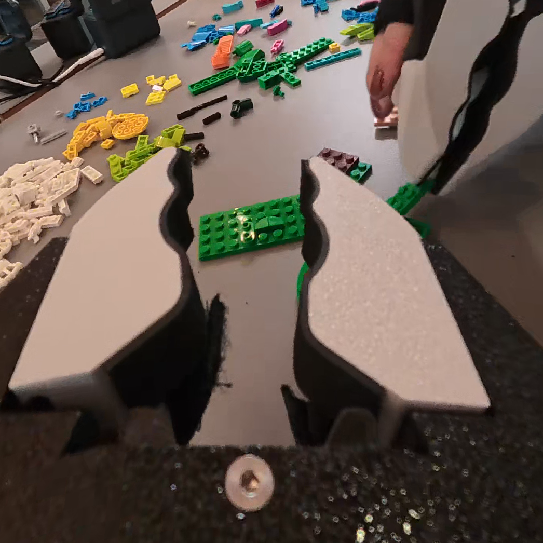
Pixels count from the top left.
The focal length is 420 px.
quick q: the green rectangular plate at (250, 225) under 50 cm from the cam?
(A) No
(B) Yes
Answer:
(B)
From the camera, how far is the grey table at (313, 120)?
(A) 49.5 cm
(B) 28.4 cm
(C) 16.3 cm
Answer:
(B)
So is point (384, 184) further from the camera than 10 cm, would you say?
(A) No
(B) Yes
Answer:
(B)
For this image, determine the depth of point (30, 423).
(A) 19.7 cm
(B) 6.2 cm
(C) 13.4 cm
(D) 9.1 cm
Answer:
(B)
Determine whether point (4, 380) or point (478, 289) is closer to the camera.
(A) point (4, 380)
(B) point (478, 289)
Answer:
(A)
